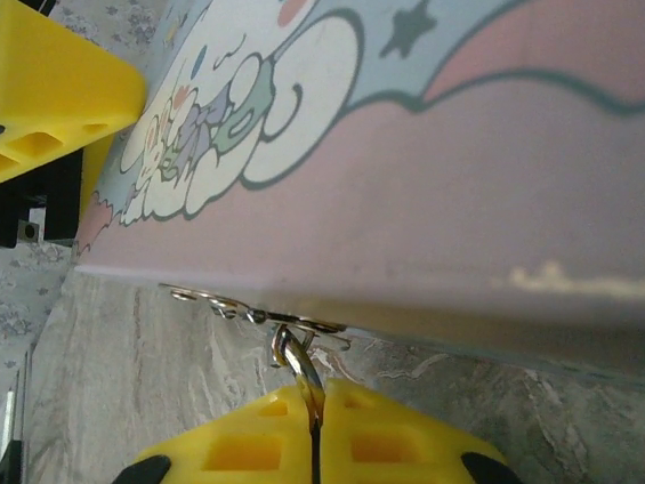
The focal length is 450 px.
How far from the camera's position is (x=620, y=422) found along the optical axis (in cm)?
7.9

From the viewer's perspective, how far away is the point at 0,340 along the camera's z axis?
0.616 m

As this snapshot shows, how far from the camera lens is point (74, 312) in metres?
0.464

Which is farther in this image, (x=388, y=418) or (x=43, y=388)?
(x=43, y=388)

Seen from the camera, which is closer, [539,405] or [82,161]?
[539,405]

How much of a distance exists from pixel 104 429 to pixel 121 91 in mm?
238

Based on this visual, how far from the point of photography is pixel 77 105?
0.113 meters

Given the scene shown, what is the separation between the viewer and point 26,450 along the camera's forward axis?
42.6cm

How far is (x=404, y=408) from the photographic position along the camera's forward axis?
7.8 centimetres

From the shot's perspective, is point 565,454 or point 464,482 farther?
point 565,454

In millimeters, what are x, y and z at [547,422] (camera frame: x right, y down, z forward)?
(44, 35, 87)

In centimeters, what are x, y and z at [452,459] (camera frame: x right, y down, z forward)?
(1.8, 3.1, 6.3)

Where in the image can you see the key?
(300, 363)

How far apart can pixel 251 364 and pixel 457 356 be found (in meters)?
0.092

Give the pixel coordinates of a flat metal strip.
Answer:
(247, 311)

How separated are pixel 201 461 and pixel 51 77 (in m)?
0.101

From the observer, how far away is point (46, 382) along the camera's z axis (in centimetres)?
46.1

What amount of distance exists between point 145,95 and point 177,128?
2.21 inches

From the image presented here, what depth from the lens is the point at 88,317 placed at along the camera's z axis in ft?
1.349
